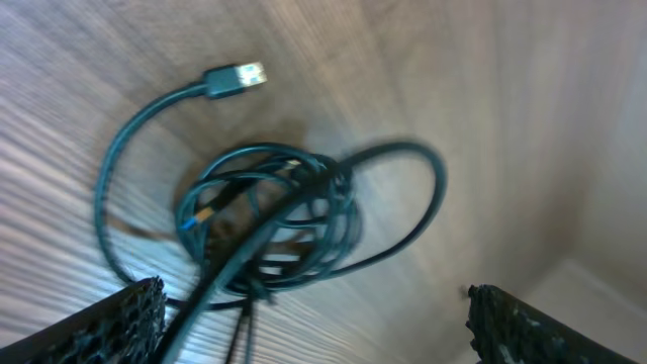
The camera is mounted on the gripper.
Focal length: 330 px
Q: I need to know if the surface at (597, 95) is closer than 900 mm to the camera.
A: Yes.
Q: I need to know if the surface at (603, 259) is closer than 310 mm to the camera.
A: No.
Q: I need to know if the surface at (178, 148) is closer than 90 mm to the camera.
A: No.
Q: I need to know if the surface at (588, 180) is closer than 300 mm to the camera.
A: No.
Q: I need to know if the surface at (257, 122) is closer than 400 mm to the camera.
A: Yes.
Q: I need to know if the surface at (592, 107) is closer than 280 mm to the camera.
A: No.
